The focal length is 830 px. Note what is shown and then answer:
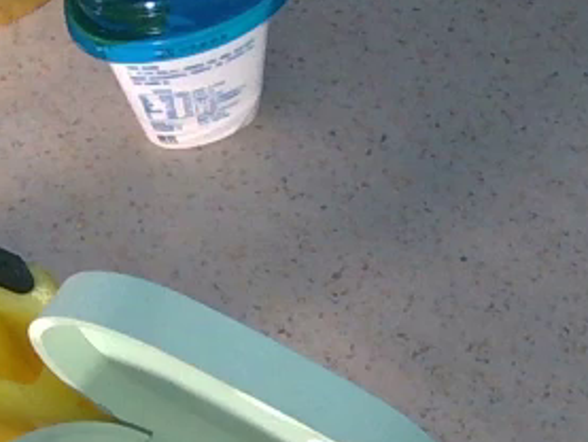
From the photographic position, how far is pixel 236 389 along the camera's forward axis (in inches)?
3.61

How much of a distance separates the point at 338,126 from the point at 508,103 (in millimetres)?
93

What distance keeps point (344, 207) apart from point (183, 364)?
335mm

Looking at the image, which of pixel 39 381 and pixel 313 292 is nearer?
pixel 39 381

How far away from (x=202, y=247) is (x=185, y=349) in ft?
1.062

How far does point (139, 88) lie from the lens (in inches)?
15.38

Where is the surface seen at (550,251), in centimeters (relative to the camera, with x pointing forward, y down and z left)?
(41.0, 1.6, -12.7)

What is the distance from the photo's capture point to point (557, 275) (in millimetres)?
403

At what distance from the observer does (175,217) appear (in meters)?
0.424

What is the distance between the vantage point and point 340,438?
9.2 cm

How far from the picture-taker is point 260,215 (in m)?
0.423

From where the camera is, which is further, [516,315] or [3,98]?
[3,98]

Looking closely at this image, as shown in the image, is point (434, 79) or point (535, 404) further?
point (434, 79)

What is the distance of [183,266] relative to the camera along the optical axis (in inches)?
16.12

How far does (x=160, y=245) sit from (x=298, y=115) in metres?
0.104

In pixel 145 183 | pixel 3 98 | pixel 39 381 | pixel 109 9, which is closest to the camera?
pixel 39 381

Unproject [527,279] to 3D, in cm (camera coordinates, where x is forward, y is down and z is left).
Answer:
(40.2, 2.9, -11.3)

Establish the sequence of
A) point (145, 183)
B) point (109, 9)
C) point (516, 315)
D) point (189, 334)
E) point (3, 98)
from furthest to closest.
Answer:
point (3, 98) > point (145, 183) > point (516, 315) > point (109, 9) > point (189, 334)

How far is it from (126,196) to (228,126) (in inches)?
2.50

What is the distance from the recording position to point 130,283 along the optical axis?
99mm

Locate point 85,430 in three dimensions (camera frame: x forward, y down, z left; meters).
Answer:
(0.119, 0.031, 0.031)

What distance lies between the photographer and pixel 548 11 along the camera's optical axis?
0.488 m

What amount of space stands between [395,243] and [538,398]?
101 mm
